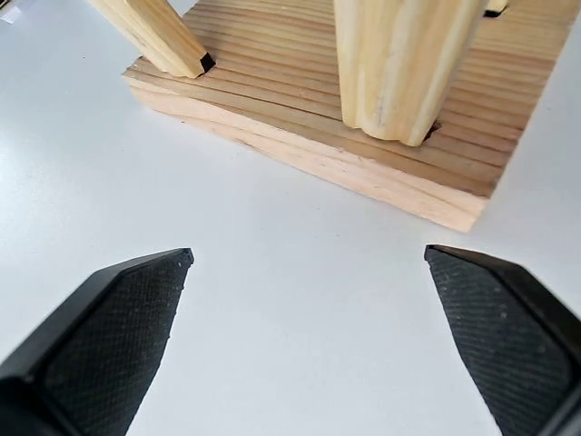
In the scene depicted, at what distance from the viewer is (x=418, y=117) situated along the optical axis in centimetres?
10.6

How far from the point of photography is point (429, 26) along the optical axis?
0.077 m

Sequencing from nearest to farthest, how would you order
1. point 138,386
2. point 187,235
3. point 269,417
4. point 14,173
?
1. point 138,386
2. point 269,417
3. point 187,235
4. point 14,173

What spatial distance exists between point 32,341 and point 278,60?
0.548 ft

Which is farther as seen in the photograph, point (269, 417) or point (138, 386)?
point (269, 417)

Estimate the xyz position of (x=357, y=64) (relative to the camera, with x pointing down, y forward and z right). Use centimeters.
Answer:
(-6.1, 9.8, 2.0)

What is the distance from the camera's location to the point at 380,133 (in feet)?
0.388

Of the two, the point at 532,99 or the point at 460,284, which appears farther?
the point at 532,99

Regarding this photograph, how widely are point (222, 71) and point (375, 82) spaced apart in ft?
0.356

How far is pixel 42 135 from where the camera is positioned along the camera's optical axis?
21.9 centimetres

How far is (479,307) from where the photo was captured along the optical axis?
7.0 centimetres

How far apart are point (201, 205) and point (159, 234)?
0.028 m

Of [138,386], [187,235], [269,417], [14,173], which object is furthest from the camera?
[14,173]

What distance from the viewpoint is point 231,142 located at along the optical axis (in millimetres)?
173

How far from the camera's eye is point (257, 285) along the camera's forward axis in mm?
130

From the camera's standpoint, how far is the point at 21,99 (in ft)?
0.832

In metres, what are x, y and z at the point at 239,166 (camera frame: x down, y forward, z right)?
(-0.041, 0.162, -0.036)

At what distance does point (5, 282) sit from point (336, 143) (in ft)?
0.679

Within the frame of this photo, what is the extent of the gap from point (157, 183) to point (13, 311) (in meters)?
0.104

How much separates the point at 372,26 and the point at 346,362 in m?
0.116

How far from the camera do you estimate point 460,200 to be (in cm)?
10.9

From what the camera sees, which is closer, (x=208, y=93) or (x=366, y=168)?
(x=366, y=168)

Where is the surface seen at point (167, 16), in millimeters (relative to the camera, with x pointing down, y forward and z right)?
(-115, 144, -69)
